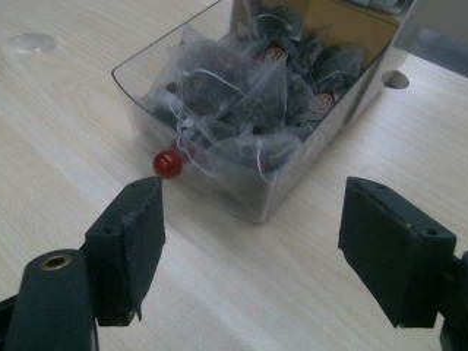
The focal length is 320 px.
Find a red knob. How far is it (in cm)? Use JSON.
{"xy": [165, 164], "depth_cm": 18.3}
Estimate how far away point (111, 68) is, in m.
0.30
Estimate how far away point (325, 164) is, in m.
0.25
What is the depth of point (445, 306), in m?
0.07
